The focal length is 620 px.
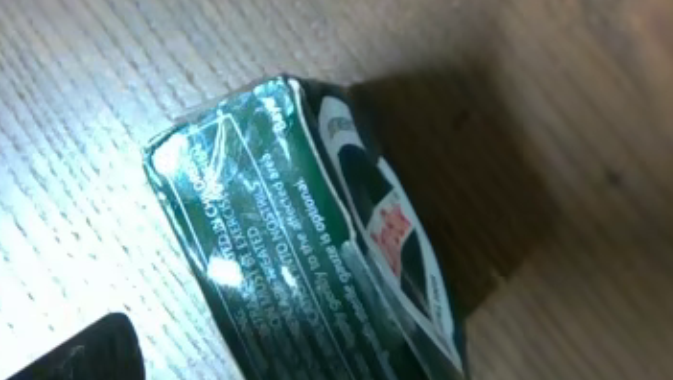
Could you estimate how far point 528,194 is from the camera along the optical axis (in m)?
0.144

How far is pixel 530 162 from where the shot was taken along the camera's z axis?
0.143m

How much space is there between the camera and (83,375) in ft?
0.267

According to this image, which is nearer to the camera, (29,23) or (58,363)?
(58,363)

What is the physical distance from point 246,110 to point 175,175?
1.3 cm

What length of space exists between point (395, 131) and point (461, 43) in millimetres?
26

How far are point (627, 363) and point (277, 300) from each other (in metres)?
0.101

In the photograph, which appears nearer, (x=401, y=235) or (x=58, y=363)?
(x=58, y=363)

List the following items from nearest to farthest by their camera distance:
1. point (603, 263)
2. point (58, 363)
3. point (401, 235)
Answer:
point (58, 363), point (401, 235), point (603, 263)

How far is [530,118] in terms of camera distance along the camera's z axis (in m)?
0.142

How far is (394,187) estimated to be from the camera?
0.445 ft

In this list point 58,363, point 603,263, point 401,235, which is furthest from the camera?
point 603,263

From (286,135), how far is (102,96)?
3.50 inches

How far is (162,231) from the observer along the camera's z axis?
157mm

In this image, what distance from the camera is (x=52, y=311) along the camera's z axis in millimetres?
163

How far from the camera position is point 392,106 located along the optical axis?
0.146 metres

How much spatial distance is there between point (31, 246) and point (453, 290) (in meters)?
0.103

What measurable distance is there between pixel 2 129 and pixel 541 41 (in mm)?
132

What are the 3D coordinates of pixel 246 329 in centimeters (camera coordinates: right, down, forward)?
(-1.2, 1.8, 8.6)

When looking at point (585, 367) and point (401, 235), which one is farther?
point (585, 367)

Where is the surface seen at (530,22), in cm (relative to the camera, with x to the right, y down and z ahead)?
(4.5, -3.9, 13.9)

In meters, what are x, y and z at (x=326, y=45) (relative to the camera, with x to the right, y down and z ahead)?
(-0.002, -0.034, 0.146)

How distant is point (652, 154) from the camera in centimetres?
13.9
